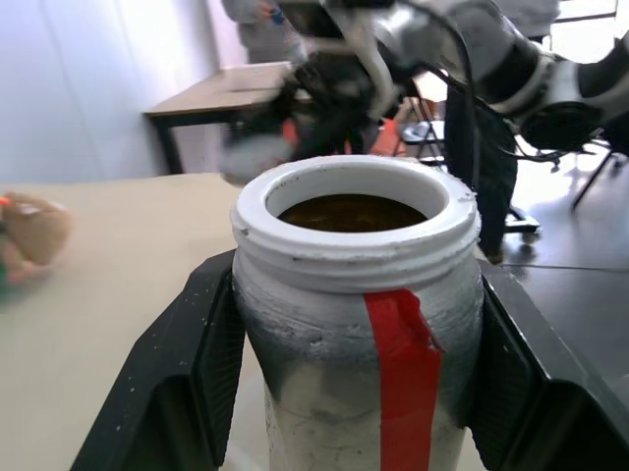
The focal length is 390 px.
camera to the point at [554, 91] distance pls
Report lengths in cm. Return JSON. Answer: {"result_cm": 35.4}
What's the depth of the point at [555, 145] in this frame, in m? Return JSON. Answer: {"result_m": 0.392}
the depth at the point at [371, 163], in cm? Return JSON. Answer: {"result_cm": 8.1}
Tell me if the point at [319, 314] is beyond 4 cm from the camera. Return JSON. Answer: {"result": true}
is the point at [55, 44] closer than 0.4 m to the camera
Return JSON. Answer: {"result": false}
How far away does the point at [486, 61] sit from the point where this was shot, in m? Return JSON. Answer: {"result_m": 0.341}
